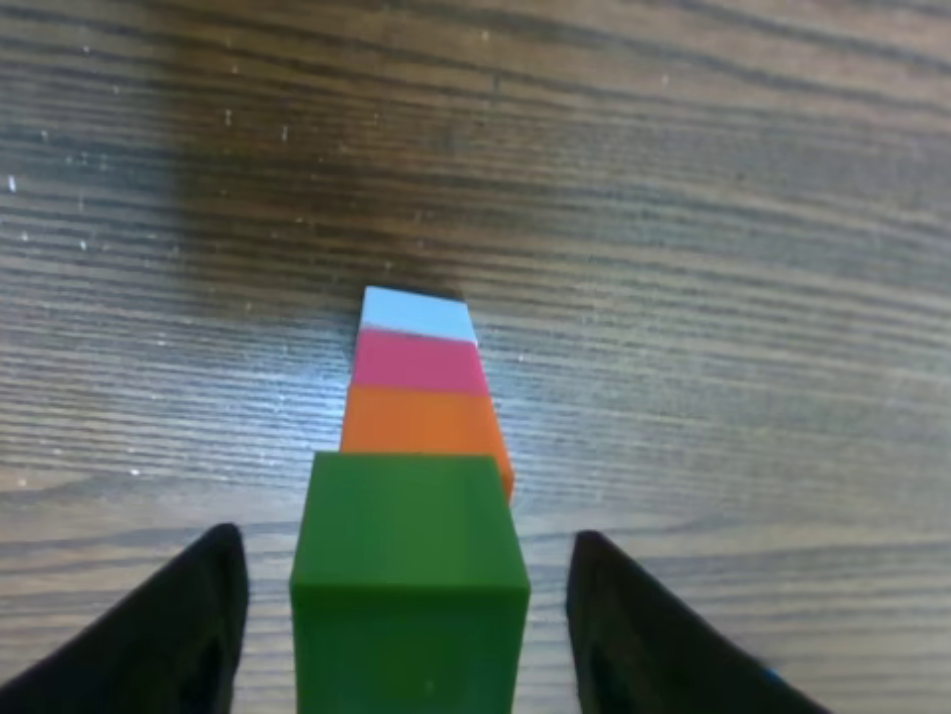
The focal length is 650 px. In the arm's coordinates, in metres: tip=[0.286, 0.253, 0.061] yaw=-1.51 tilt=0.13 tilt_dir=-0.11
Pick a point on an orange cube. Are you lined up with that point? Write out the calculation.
Orange cube: pixel (424, 421)
Spot straight below the gripper: (405, 563)
Offset right in the picture ~ 0.003 m
Offset up in the picture ~ 0.018 m
Picture right, in the arm's axes = (cos(yaw), sin(yaw)) = (cos(-1.51), sin(-1.51)) = (0.061, -0.998)
Picture up, in the arm's axes = (-sin(yaw), cos(yaw)) = (0.998, 0.061)
Move = offset right * picture right + offset up * picture up = 0.003 * (0.061, -0.998) + 0.018 * (0.998, 0.061) = (0.018, -0.002) m
Target = tip + move = (0.286, 0.253) + (0.018, -0.002) = (0.304, 0.251) m
Length of the move = sqrt(0.018**2 + (-0.002)**2) = 0.018 m
Lined up (within 0.02 m)? 0.018 < 0.02, so yes
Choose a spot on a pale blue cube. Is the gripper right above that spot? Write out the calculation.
Pale blue cube: pixel (421, 314)
Spot straight below the gripper: (405, 563)
Offset right in the picture ~ 0.003 m
Offset up in the picture ~ 0.021 m
Picture right, in the arm's axes = (cos(yaw), sin(yaw)) = (cos(-1.51), sin(-1.51)) = (0.061, -0.998)
Picture up, in the arm's axes = (-sin(yaw), cos(yaw)) = (0.998, 0.061)
Move = offset right * picture right + offset up * picture up = 0.003 * (0.061, -0.998) + 0.021 * (0.998, 0.061) = (0.021, -0.002) m
Target = tip + move = (0.286, 0.253) + (0.021, -0.002) = (0.307, 0.251) m
Length of the move = sqrt(0.021**2 + (-0.002)**2) = 0.021 m
Lined up (within 0.02 m)? 0.021 >= 0.02, so no
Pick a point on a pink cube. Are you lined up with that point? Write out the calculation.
Pink cube: pixel (417, 361)
Spot straight below the gripper: (405, 563)
Offset right in the picture ~ 0.002 m
Offset up in the picture ~ 0.020 m
Picture right, in the arm's axes = (cos(yaw), sin(yaw)) = (cos(-1.51), sin(-1.51)) = (0.061, -0.998)
Picture up, in the arm's axes = (-sin(yaw), cos(yaw)) = (0.998, 0.061)
Move = offset right * picture right + offset up * picture up = 0.002 * (0.061, -0.998) + 0.020 * (0.998, 0.061) = (0.020, -0.001) m
Target = tip + move = (0.286, 0.253) + (0.020, -0.001) = (0.306, 0.252) m
Length of the move = sqrt(0.020**2 + (-0.001)**2) = 0.02002 m
Lined up (within 0.02 m)? 0.02002 >= 0.02, so no
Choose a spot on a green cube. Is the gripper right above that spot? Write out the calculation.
Green cube: pixel (411, 520)
Spot straight below the gripper: (405, 563)
Offset right in the picture ~ 0.000 m
Offset up in the picture ~ 0.019 m
Picture right, in the arm's axes = (cos(yaw), sin(yaw)) = (cos(-1.51), sin(-1.51)) = (0.061, -0.998)
Picture up, in the arm's axes = (-sin(yaw), cos(yaw)) = (0.998, 0.061)
Move = offset right * picture right + offset up * picture up = 0.000 * (0.061, -0.998) + 0.019 * (0.998, 0.061) = (0.019, 0.001) m
Target = tip + move = (0.286, 0.253) + (0.019, 0.001) = (0.305, 0.254) m
Length of the move = sqrt(0.019**2 + 0.001**2) = 0.019 m
Lined up (within 0.02 m)? 0.019 < 0.02, so yes
